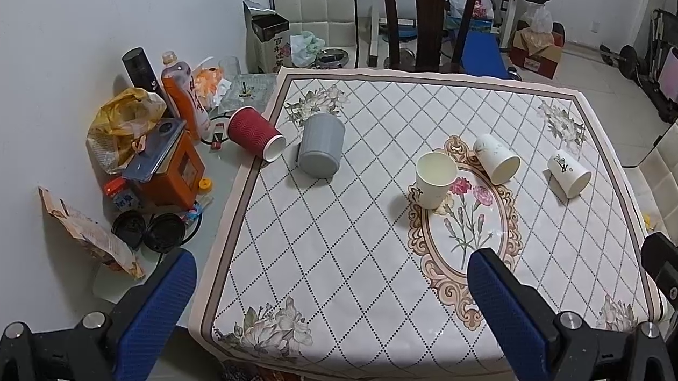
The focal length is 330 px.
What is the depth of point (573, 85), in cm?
191.6
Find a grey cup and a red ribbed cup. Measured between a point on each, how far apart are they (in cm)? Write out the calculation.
Grey cup: at (322, 144), depth ≈ 59.3 cm
Red ribbed cup: at (254, 133), depth ≈ 63.8 cm
Difference across the image ≈ 13.9 cm
Depth difference = 63.8 − 59.3 = 4.5 cm
Distance = √(difference across the image² + depth difference²) = √(13.9² + 4.5²) = 14.6 cm
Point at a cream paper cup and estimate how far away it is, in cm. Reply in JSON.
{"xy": [435, 178], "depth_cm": 51.6}
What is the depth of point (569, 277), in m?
0.44
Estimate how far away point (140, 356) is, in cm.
6.7
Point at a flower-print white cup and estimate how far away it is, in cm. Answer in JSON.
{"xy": [568, 169], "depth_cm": 53.0}
